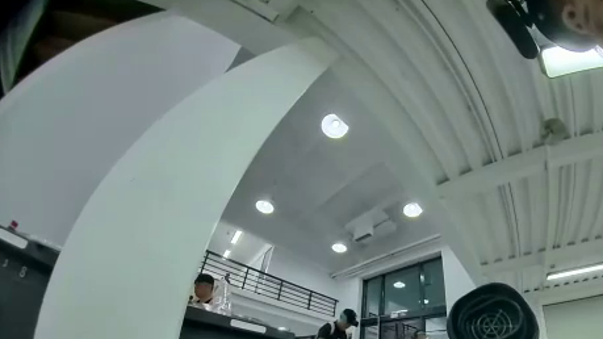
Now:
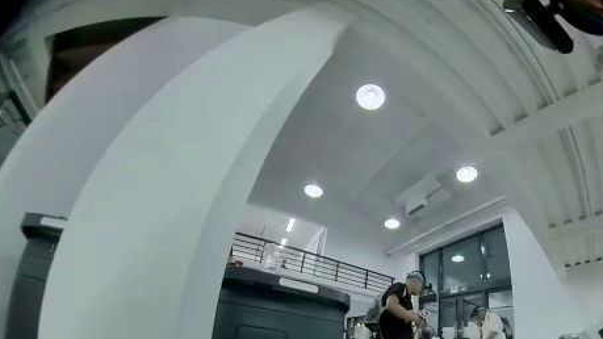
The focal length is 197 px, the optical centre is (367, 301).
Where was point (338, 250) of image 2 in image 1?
[283, 268]
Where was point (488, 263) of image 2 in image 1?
[426, 290]
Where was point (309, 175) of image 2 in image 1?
[263, 190]
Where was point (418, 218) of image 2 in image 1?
[364, 245]
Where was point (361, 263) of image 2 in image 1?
[306, 283]
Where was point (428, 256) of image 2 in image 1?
[372, 281]
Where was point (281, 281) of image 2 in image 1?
[232, 323]
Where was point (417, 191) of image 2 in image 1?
[365, 219]
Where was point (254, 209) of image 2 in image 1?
hidden
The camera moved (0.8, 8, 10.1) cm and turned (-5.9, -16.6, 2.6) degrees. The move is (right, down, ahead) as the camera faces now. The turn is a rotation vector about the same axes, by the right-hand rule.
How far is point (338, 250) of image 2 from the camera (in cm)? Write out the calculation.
In image 1: (283, 268)
Lens distortion: small
With the camera's turn undone = (283, 268) rotated by (5.9, 16.6, -2.6) degrees = (342, 252)
Disparity in x = 342 - 338 = 4 px, too small to triangulate
Depth by eye: about 681.4 cm
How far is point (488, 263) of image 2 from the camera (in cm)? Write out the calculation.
In image 1: (426, 290)
Lens distortion: too large to triangulate
Depth by eye: about 503.2 cm
